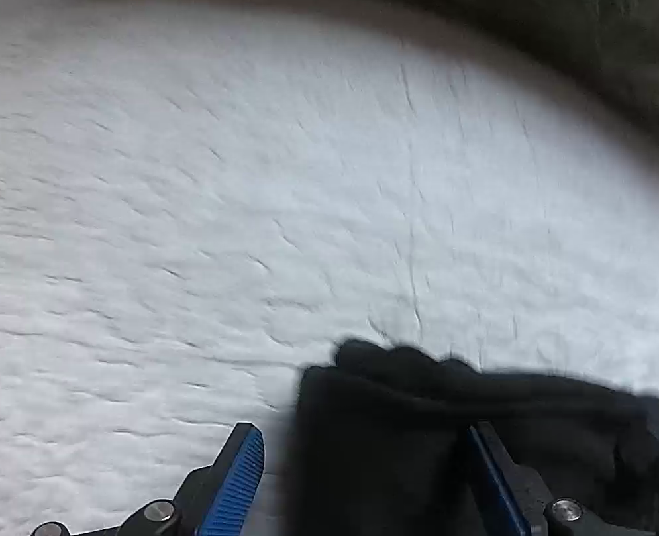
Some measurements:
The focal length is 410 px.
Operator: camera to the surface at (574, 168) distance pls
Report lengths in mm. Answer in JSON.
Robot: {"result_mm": 258}
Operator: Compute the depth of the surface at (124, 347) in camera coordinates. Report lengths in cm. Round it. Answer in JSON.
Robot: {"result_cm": 14}
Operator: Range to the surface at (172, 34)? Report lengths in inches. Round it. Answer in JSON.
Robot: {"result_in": 9}
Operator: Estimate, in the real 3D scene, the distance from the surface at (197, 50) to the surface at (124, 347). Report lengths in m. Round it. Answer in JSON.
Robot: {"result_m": 0.18}
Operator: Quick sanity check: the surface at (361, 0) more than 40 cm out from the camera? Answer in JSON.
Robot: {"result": false}
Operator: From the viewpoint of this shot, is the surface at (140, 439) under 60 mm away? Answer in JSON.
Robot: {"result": false}
